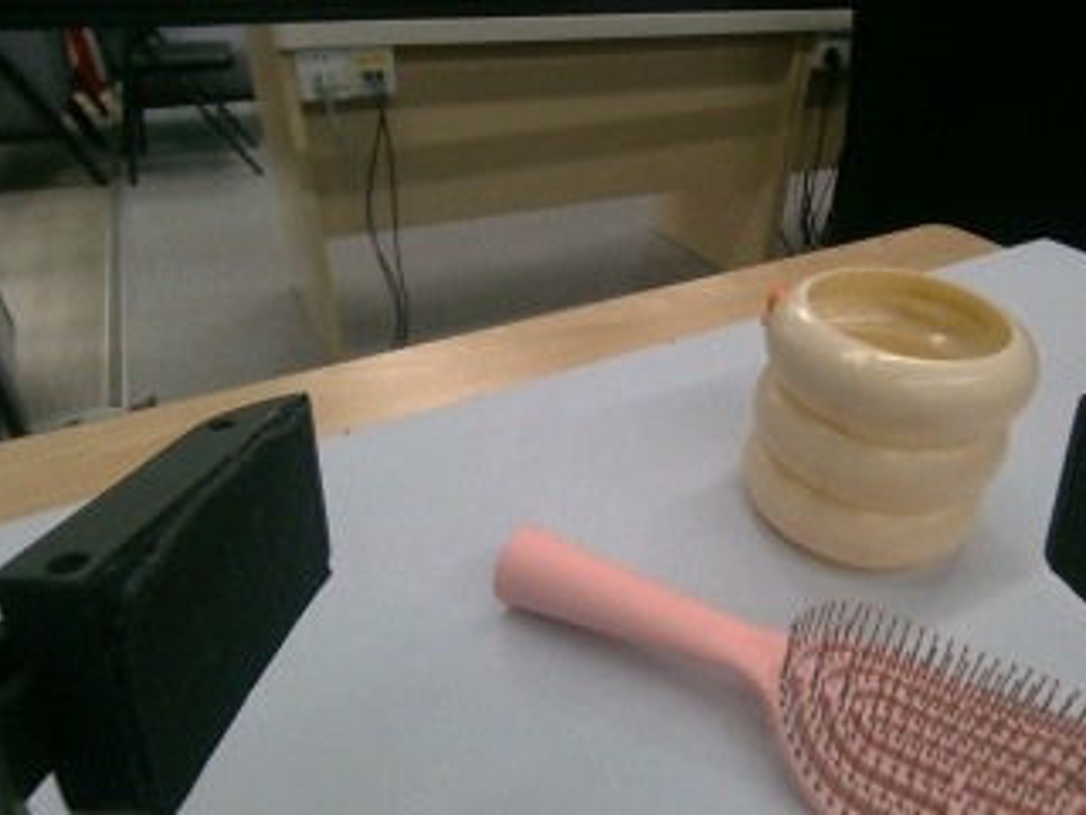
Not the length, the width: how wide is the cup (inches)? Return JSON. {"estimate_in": 3.8}
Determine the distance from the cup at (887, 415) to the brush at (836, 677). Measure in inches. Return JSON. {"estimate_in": 3.6}
